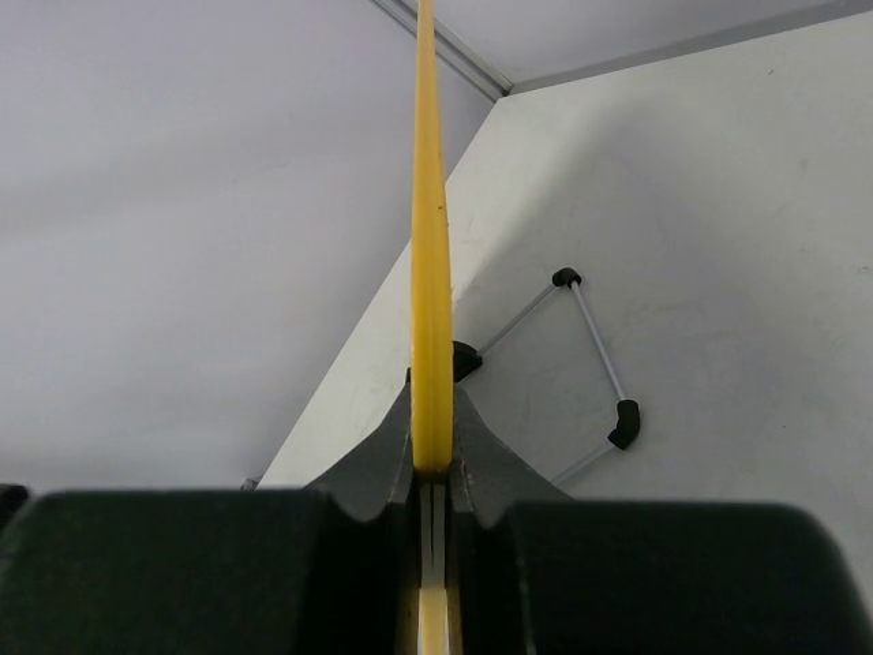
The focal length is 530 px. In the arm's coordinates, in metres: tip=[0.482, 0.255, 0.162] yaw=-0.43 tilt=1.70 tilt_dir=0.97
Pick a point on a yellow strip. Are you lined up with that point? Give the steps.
Yellow strip: at (431, 283)
Spot straight below the gripper: (732, 563)
Gap right in the image ≈ 0.047 m, after correcting for the viewing angle (in raw pixels, the point is left of the landing spot)
Gap up in the image ≈ -0.033 m, after correcting for the viewing angle (in raw pixels, the point is above the landing spot)
Image right, in the arm's axes = (cos(yaw), sin(yaw)) = (cos(-0.43), sin(-0.43)) = (0.909, -0.417)
Image up, in the arm's axes = (-sin(yaw), cos(yaw)) = (0.417, 0.909)
Move = gap right × image right + gap up × image up = 0.047 × (0.909, -0.417) + (-0.033) × (0.417, 0.909) = (0.029, -0.050) m
Goal = tip + move = (0.482, 0.255) + (0.029, -0.050) = (0.511, 0.205) m
Length of the move = √(0.029² + (-0.050)²) = 0.058 m
Lined up (within 0.02 m)? 0.058 ≥ 0.02, so no
